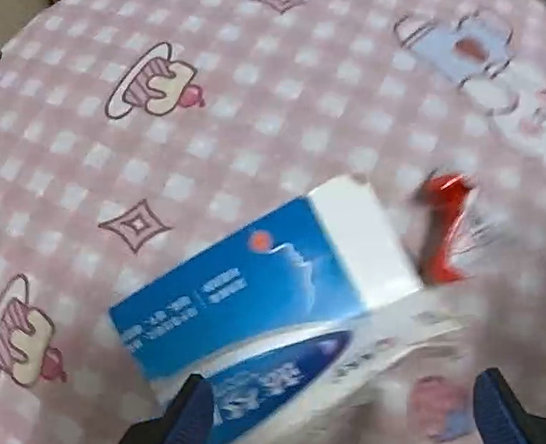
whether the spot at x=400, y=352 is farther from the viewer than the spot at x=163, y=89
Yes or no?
No.
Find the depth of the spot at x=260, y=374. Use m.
0.152 m.
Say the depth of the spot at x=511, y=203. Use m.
0.196 m.
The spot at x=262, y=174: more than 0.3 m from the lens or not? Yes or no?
No.
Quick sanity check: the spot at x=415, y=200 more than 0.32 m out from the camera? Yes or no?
No.
